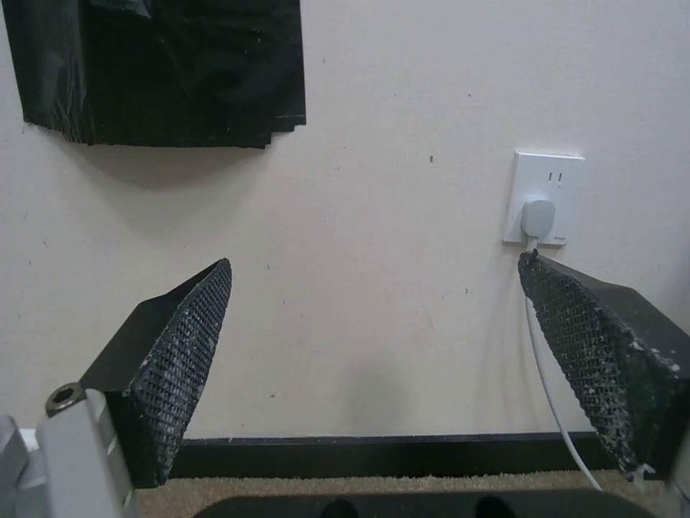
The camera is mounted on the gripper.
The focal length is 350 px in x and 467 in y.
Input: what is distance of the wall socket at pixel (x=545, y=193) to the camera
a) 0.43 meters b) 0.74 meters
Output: a
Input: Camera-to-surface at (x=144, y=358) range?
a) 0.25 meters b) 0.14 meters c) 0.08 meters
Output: c
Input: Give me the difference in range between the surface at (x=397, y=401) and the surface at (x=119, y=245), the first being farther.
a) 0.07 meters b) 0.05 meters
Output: a
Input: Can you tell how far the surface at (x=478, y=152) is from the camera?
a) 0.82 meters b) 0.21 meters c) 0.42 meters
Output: c
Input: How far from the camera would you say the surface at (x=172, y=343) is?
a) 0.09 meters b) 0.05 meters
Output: a
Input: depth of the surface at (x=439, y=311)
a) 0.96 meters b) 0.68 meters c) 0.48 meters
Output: c
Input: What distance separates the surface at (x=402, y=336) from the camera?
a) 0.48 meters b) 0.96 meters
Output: a
